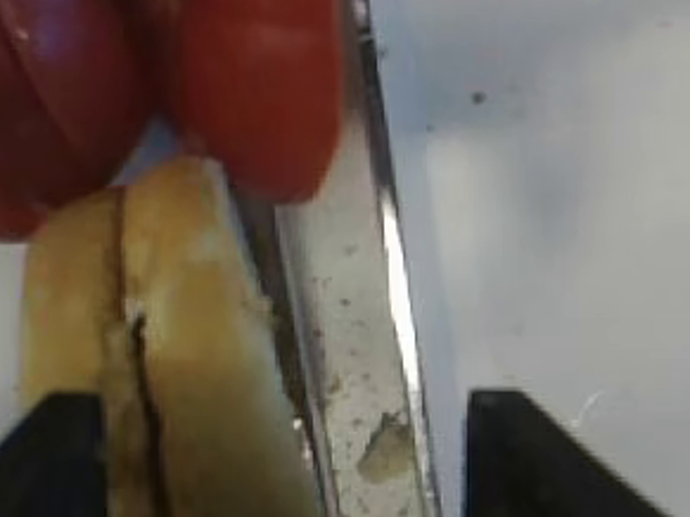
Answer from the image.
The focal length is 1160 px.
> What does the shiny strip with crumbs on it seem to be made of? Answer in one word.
Metal
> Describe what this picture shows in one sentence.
A blurry close-up shows a split bread bun and red, tomato-like pieces beside a shiny strip dotted with crumbs, with a pale surface on the right and dark gripper tips at the bottom edge.
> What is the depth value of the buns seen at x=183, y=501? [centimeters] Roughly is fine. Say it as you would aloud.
Thirteen centimetres.
